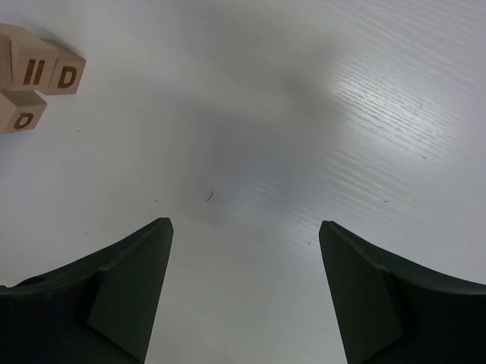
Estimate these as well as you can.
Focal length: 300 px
- Tell me whether the wood block at [23, 108] is left or right of the end effector.
- Hmm, left.
- After going 88 mm forward, am I still short of the wood block at [23, 108]?
- Yes.
